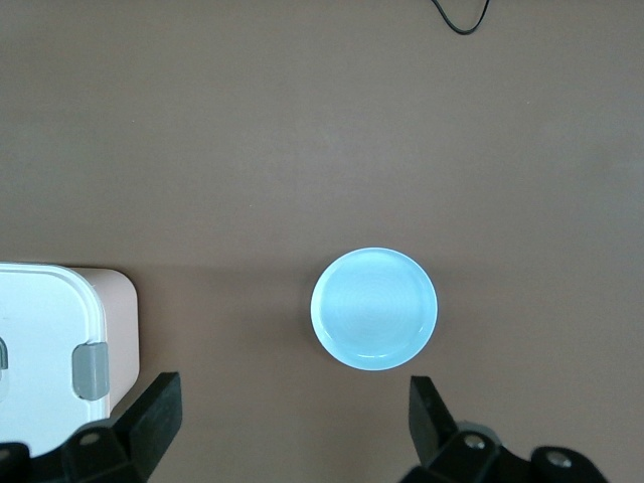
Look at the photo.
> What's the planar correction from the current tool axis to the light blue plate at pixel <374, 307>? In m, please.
right: 0.090 m, down: 0.085 m
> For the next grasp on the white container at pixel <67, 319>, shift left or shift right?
left
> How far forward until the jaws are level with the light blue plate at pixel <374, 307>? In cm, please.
41.1 cm
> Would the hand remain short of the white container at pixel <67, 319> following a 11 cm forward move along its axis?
yep
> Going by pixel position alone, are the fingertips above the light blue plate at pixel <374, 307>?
nope
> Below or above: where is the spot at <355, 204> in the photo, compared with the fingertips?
above
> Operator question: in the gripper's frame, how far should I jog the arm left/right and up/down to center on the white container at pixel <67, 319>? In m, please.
left: 0.278 m, down: 0.059 m
